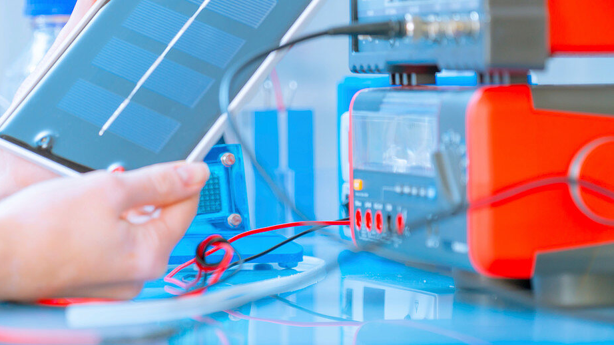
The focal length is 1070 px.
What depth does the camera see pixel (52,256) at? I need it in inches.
Looks like 20.8 in.
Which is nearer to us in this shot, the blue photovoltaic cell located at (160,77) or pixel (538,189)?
Pixel (538,189), by the look of it.
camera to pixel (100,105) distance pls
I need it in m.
About 0.610 m from the camera.
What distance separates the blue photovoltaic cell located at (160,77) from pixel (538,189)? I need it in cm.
21.7 cm or so.
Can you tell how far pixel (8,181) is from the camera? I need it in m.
It's 0.656 m away.
